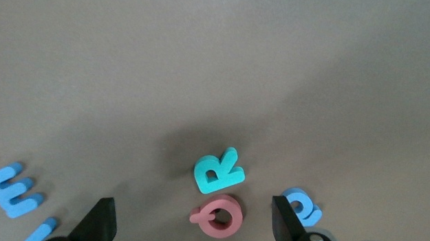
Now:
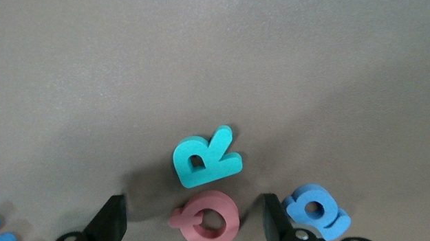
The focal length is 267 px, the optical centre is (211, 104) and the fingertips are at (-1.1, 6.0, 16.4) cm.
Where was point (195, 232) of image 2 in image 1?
[209, 225]
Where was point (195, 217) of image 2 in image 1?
[209, 214]
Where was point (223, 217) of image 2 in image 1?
[230, 213]
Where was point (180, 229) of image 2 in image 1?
[198, 224]
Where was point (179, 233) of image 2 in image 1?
[198, 226]
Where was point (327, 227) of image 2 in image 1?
[305, 218]
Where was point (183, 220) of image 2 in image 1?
[200, 217]
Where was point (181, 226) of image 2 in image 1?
[199, 221]
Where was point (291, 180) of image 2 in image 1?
[279, 185]
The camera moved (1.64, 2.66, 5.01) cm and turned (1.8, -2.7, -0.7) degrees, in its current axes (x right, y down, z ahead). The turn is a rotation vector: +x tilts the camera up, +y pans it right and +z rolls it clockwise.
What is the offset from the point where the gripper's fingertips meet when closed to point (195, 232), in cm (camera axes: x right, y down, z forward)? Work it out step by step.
Match in image 1: (209, 225)
Lens distortion: small
Corrected for the turn = (209, 225) rotated by (-1.8, 2.7, 0.7) degrees = (220, 235)
Shift in x = 220 - 195 = 25 px
Pixels from centre = 220 - 211 = 9 px
Depth = (focal length * move right - pixels from centre * move ahead) / shift = (267 * 1.64 - 9 * 5.01) / 25 = (437.88 - 45.09) / 25 = 392.79 / 25 = 15.7 cm
Right of the camera = (x - centre x) * depth / focal length = (195 - 211) * 15.7 / 267 = -0.9 cm
Down from the camera = (y - centre y) * depth / focal length = (232 - 104) * 15.7 / 267 = 7.5 cm
Offset = (right, down, depth) - fingertips = (-0.9, 7.5, 15.7) - (-1.1, 6.0, 16.4) = (0.2, 1.5, -0.7) cm
Between the fingers? maybe
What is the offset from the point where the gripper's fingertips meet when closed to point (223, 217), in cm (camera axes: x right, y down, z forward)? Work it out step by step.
Match in image 1: (230, 213)
Lens distortion: small
Corrected for the turn = (230, 213) rotated by (-1.8, 2.7, 0.7) degrees = (242, 224)
Shift in x = 242 - 223 = 19 px
Pixels from centre = 242 - 211 = 31 px
Depth = (focal length * move right - pixels from centre * move ahead) / shift = (267 * 1.64 - 31 * 5.01) / 19 = (437.88 - 155.31) / 19 = 282.57 / 19 = 14.9 cm
Right of the camera = (x - centre x) * depth / focal length = (223 - 211) * 14.9 / 267 = 0.7 cm
Down from the camera = (y - centre y) * depth / focal length = (217 - 104) * 14.9 / 267 = 6.3 cm
Offset = (right, down, depth) - fingertips = (0.7, 6.3, 14.9) - (-1.1, 6.0, 16.4) = (1.8, 0.3, -1.5) cm
Between the fingers? yes
